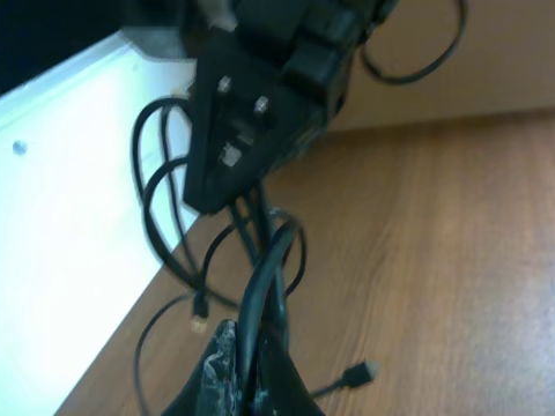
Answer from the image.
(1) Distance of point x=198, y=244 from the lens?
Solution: 76.4 centimetres
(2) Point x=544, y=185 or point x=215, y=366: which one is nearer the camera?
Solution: point x=215, y=366
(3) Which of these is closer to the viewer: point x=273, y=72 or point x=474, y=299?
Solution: point x=273, y=72
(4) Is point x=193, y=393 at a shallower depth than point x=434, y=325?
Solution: yes
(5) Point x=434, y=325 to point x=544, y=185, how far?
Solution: 31.9 centimetres
